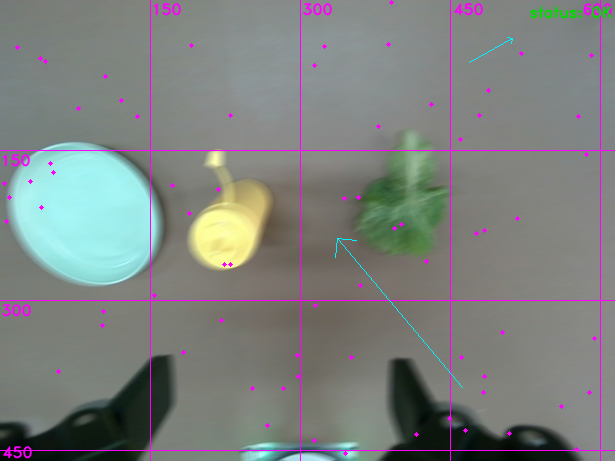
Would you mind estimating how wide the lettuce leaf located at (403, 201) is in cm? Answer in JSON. {"result_cm": 10.8}
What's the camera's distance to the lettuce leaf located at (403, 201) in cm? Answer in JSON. {"result_cm": 49.6}
